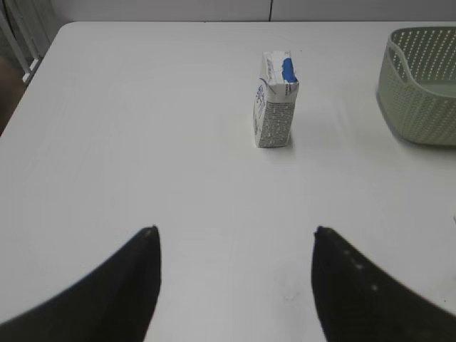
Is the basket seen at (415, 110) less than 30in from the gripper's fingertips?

Yes

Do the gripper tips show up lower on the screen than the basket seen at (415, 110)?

Yes

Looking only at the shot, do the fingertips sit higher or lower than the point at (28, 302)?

Higher

